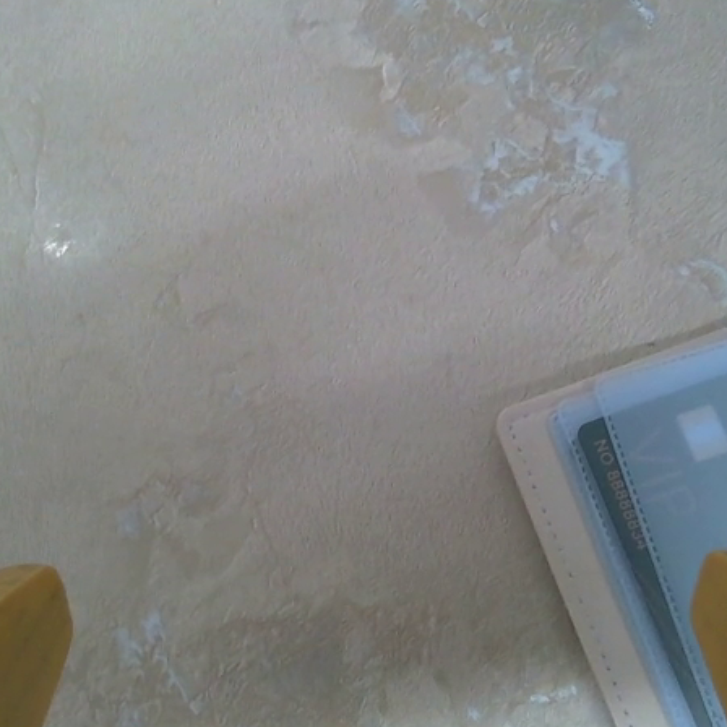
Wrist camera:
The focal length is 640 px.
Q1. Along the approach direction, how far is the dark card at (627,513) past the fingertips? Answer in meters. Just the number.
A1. 0.046

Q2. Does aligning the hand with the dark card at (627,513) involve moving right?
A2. yes

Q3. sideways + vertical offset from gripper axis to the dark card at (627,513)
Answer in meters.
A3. right: 0.059 / down: 0.025

